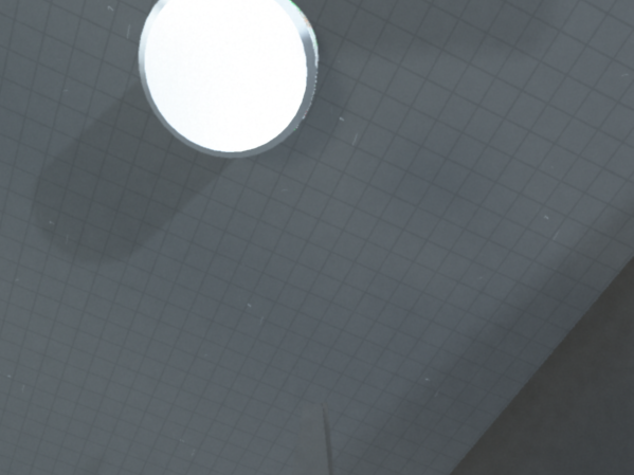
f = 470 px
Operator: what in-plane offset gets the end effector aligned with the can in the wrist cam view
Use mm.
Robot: 74 millimeters to the left and 54 millimeters up.
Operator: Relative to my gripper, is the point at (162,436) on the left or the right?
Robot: left
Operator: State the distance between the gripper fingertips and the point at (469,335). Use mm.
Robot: I'd put it at 289 millimeters.
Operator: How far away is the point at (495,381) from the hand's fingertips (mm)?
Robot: It's 321 millimeters.
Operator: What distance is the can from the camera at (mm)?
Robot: Close to 190 millimeters.
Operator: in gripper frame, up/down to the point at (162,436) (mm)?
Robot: 269 millimeters down in the tool frame.
